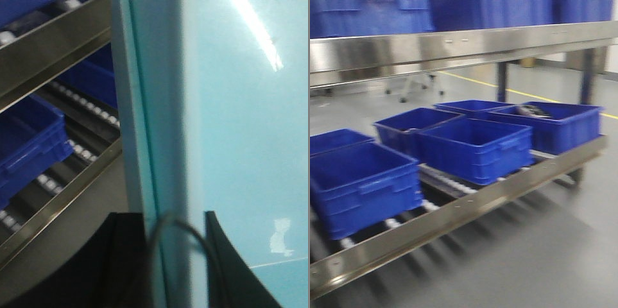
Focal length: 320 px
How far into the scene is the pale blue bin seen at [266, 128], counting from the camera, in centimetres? Around 17.9 cm.
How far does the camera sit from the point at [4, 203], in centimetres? Around 87.1 cm.
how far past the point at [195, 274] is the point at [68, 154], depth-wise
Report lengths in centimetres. Around 82.8 cm.
